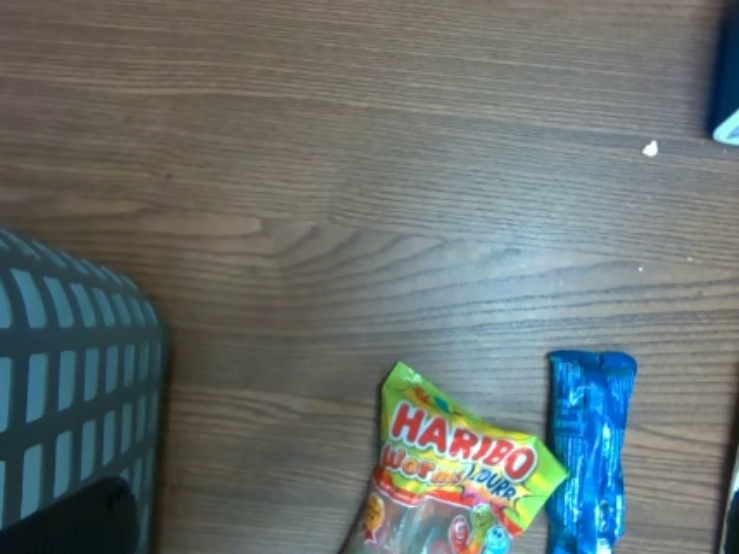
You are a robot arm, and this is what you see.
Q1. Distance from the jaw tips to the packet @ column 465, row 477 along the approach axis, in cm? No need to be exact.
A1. 22 cm

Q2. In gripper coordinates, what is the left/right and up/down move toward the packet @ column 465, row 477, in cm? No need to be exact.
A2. 3 cm right, 19 cm down

